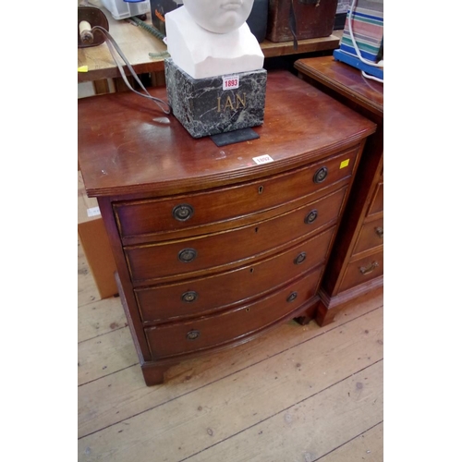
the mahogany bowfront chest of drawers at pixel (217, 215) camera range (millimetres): 1019
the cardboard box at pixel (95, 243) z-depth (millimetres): 1490
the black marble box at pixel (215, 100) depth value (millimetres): 1001
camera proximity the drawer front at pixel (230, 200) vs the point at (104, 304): drawer front at pixel (230, 200)
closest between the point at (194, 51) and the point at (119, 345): point at (194, 51)
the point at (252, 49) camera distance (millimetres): 995
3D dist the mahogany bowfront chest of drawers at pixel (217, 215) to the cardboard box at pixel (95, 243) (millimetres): 615
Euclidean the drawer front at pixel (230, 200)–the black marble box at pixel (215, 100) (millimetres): 208
